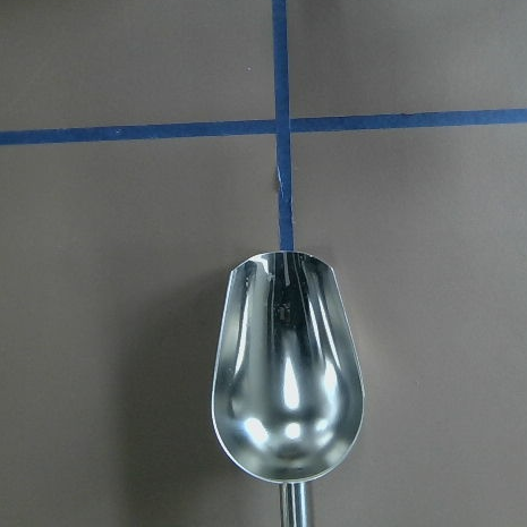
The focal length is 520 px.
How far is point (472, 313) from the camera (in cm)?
37.0
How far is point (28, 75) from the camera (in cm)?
37.5
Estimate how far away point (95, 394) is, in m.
0.38
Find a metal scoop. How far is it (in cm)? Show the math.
Position in the image: (288, 380)
Opposite edges: (213, 389), (363, 389)
Size in pixels = 363 − 213 = 150 px
Real size ≈ 9.6 cm
Distance from the camera = focal length × real size ÷ size in pixels = 520 × 9.6 ÷ 150 = 33.3 cm
